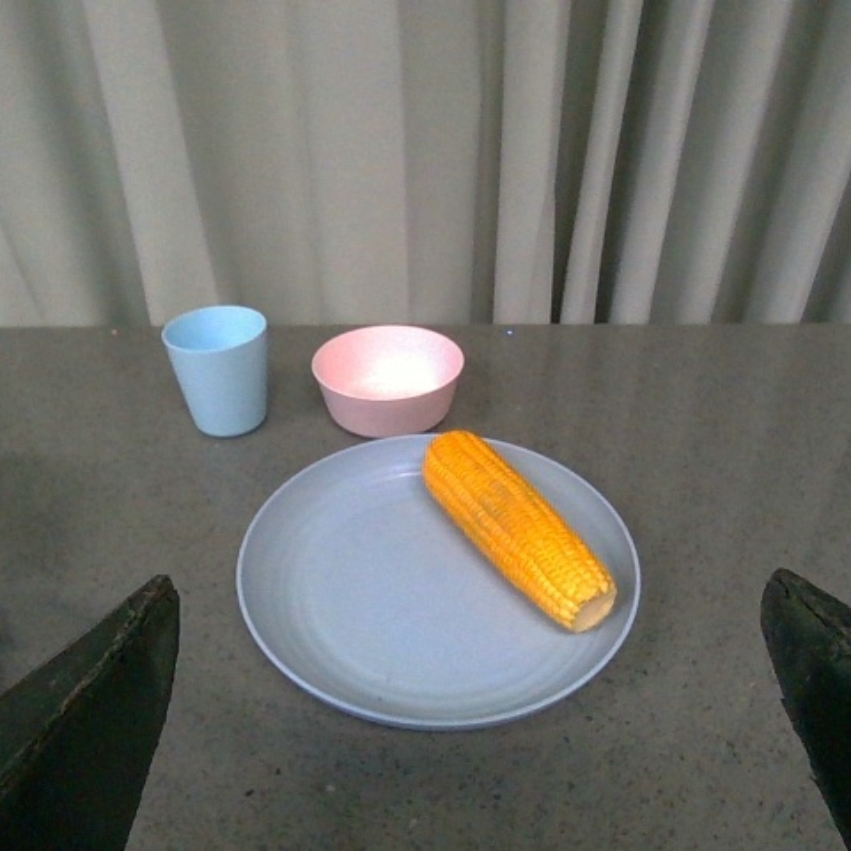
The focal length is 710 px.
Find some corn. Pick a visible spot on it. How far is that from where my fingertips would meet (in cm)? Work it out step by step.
Where the fingertips would meet: pixel (465, 592), depth ≈ 10.0 cm
Corn: pixel (490, 500), depth ≈ 41.1 cm
Forward = object depth - fingertip depth = 41.1 - 10.0 = 31.1 cm
Right of the fingertips ≈ 3.9 cm
Down from the fingertips ≈ 1.7 cm
Distance = sqrt(forward^2 + right^2 + down^2) = sqrt(31.1^2 + 3.9^2 + 1.7^2) = 31.4 cm
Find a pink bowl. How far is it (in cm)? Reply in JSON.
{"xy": [387, 376], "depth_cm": 61.8}
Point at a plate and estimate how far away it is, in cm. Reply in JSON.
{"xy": [367, 598], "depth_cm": 40.9}
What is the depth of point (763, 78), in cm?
58.1
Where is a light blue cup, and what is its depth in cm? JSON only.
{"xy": [226, 371], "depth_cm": 52.0}
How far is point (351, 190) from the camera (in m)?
0.643
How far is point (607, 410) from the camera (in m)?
0.590
